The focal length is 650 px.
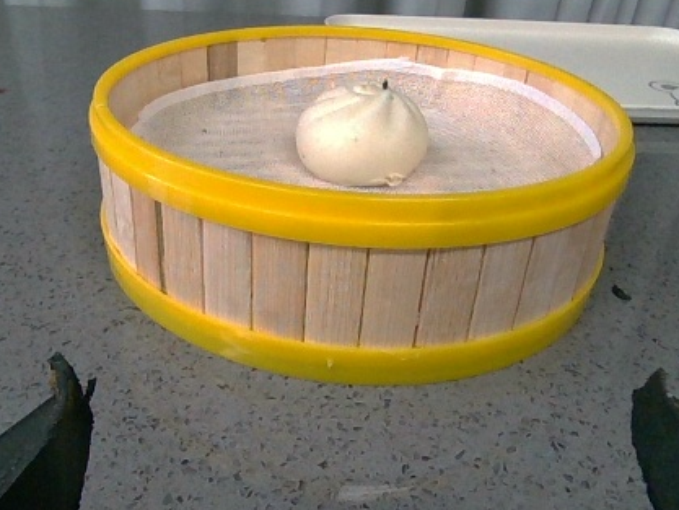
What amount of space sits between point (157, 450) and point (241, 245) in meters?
0.064

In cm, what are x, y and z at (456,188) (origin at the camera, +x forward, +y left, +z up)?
(28.2, -5.0, 2.8)

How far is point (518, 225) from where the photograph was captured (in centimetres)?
19.4

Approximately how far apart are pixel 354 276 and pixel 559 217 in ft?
0.216

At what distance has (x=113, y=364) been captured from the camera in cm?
21.1

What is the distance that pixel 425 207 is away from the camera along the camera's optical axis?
0.603 ft

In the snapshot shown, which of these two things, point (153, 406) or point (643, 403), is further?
point (153, 406)

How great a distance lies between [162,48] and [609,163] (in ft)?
0.677

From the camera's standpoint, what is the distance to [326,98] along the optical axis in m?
0.288

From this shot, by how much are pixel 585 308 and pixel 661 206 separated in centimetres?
12.6

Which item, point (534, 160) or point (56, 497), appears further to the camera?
point (534, 160)

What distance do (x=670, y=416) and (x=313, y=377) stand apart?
13.1 cm

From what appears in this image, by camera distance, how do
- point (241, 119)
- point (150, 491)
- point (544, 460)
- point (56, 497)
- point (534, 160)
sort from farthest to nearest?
point (241, 119), point (534, 160), point (544, 460), point (150, 491), point (56, 497)

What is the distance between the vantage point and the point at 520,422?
20.4 cm

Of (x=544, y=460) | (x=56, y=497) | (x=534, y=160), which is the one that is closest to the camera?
(x=56, y=497)

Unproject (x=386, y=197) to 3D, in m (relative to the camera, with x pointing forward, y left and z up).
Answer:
(0.183, -0.013, 0.016)

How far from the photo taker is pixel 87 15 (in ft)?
2.217

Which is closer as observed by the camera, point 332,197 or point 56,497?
point 56,497

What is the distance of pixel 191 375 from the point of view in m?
0.210

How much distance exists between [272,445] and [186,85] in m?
0.206

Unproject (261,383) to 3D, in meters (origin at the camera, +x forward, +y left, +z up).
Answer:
(0.209, 0.026, -0.042)

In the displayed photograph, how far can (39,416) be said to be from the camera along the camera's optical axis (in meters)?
0.085

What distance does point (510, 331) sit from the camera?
0.218 meters
